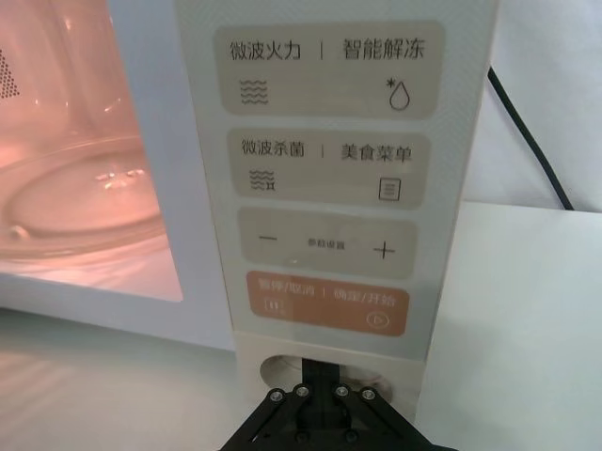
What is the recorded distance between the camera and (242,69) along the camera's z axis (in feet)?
0.327

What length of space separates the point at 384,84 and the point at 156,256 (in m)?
0.191

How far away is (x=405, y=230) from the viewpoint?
0.369 feet

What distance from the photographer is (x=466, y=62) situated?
0.086 m

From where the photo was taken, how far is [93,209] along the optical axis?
0.930 ft

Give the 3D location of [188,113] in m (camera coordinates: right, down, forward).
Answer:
(-0.035, -0.035, 0.111)

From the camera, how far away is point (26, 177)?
1.137 feet

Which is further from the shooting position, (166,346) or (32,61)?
(32,61)

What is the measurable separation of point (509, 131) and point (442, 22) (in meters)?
0.322

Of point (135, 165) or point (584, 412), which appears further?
point (135, 165)

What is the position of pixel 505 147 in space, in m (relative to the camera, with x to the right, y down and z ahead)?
(0.199, -0.083, 0.365)

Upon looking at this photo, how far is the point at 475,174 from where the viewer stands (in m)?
0.388

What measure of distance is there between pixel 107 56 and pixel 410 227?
1.413ft

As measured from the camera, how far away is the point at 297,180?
0.113 meters

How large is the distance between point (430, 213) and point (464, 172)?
1.5 centimetres

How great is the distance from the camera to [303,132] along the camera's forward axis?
0.104m

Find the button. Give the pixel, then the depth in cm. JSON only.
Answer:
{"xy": [327, 304], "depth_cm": 13.5}

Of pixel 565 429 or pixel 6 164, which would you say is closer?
pixel 565 429
